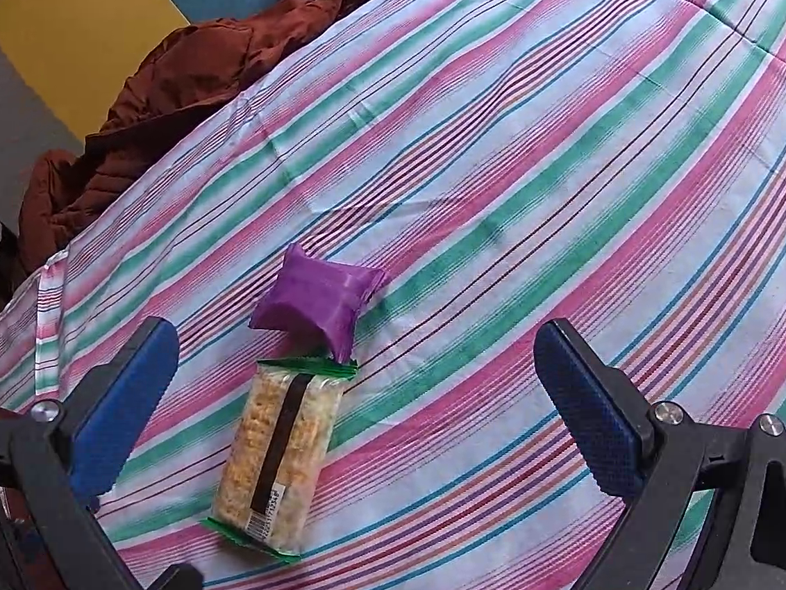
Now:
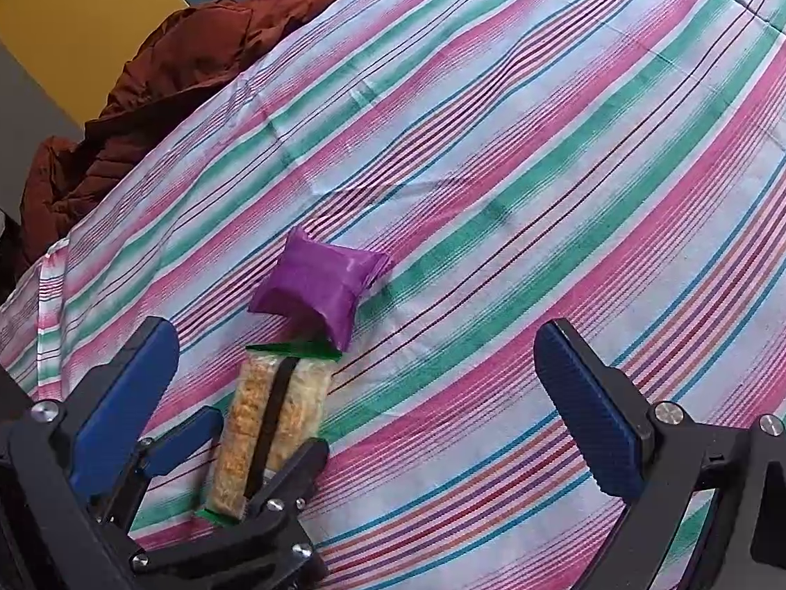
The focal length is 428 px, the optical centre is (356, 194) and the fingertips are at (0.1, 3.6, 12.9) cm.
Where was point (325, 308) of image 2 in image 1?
[324, 323]
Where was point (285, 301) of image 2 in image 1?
[285, 316]
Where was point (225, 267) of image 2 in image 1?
[224, 282]
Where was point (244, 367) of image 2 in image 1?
[253, 381]
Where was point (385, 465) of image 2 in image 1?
[380, 472]
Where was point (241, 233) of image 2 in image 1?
[241, 249]
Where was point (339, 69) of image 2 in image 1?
[337, 91]
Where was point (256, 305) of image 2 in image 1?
[257, 321]
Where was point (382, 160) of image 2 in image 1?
[378, 180]
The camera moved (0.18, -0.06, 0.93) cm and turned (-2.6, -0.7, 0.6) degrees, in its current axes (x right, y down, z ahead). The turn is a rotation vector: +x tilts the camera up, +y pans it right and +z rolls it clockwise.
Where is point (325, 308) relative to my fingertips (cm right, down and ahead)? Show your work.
Same point in image 1: (324, 323)
Lens distortion: small
With the camera's turn undone = (324, 323) rotated by (2.6, 0.7, -0.6) degrees = (331, 302)
Shift in x = 331 - 325 = 6 px, too small to triangulate
Depth ≈ 19.5 cm
Right of the camera ≈ -1.4 cm
Down from the camera ≈ 5.4 cm
Offset = (right, down, depth) - fingertips = (-1.4, 5.4, 19.5) - (0.1, 3.6, 12.9) = (-1.5, 1.8, 6.6) cm
Between the fingers? no
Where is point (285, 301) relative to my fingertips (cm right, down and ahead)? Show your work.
Same point in image 1: (285, 316)
Lens distortion: small
With the camera's turn undone = (285, 316) rotated by (2.6, 0.7, -0.6) degrees = (292, 296)
Shift in x = 292 - 285 = 7 px, too small to triangulate
Depth ≈ 20.6 cm
Right of the camera ≈ -3.5 cm
Down from the camera ≈ 5.3 cm
Offset = (right, down, depth) - fingertips = (-3.5, 5.3, 20.6) - (0.1, 3.6, 12.9) = (-3.6, 1.7, 7.7) cm
Between the fingers? no
